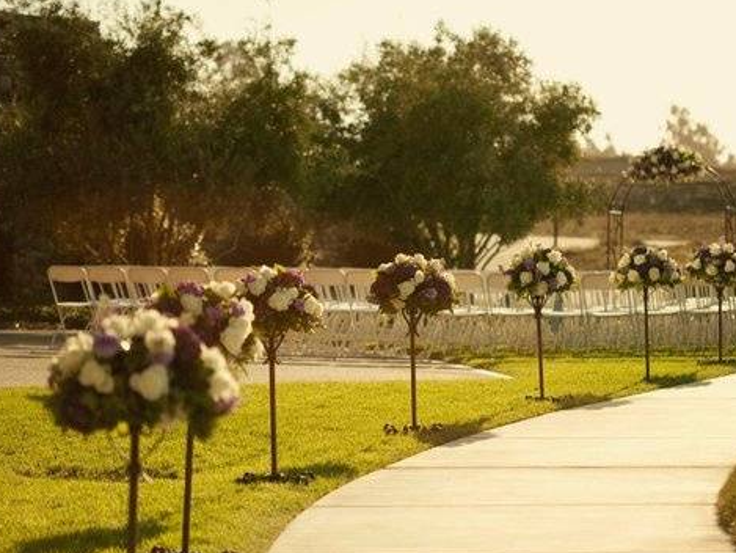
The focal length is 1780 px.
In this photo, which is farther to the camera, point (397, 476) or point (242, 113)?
point (242, 113)

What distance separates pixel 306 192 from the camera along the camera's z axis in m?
36.5

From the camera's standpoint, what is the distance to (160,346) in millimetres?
6451

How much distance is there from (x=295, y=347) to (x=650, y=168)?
9.34 meters

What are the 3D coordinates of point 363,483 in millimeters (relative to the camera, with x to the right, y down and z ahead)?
(-31, 1362, 11763)

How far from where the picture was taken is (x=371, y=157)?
3955cm

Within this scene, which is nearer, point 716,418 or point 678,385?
point 716,418

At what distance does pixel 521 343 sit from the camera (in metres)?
26.1

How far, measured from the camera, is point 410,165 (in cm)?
3911

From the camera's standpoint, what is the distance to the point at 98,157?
3166 centimetres

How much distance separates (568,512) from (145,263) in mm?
23340

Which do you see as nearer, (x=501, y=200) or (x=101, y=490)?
(x=101, y=490)

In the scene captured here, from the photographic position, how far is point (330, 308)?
81.5 ft

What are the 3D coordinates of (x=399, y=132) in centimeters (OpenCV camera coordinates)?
(69, -315, 3919)

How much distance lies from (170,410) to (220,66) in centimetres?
2816

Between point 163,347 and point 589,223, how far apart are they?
71.7 m

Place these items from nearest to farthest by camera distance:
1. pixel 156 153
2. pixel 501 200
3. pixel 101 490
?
pixel 101 490 → pixel 156 153 → pixel 501 200

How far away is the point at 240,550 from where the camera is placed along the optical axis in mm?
9332

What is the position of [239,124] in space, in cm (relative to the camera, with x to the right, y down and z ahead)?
(-242, -285, 3378)

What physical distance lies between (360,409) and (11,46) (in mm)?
18156

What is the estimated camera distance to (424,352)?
2485 cm

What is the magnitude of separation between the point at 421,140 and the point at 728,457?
26.6 meters

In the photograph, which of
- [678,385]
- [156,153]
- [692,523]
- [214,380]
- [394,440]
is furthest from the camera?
[156,153]
